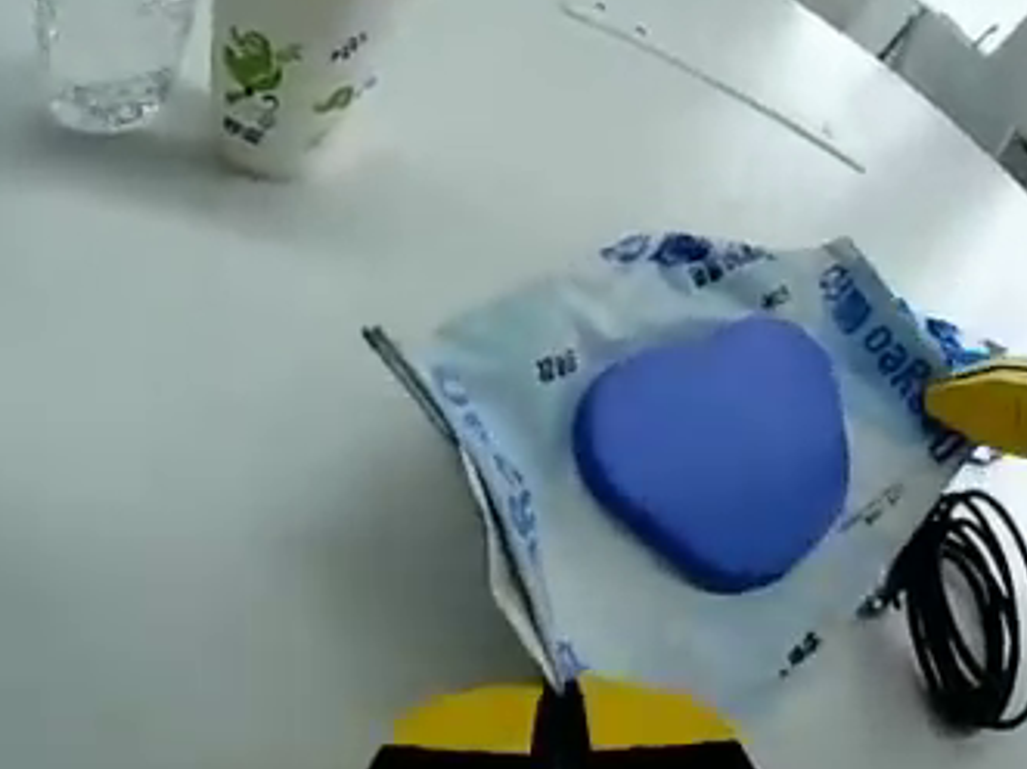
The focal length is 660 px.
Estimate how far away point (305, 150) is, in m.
0.192
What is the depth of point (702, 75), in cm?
43.2
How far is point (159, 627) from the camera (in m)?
0.116
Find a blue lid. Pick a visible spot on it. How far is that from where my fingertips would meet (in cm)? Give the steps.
Where the fingertips would meet: pixel (550, 645), depth ≈ 12.4 cm
Blue lid: pixel (712, 435), depth ≈ 17.5 cm
Ahead = object depth − fingertip depth = 17.5 − 12.4 = 5.1 cm
Right of the fingertips ≈ 4.3 cm
Down from the fingertips ≈ -3.9 cm
Straight-line distance = √(ahead² + right² + down²) = √(5.1² + 4.3² + (-3.9)²) = 7.7 cm
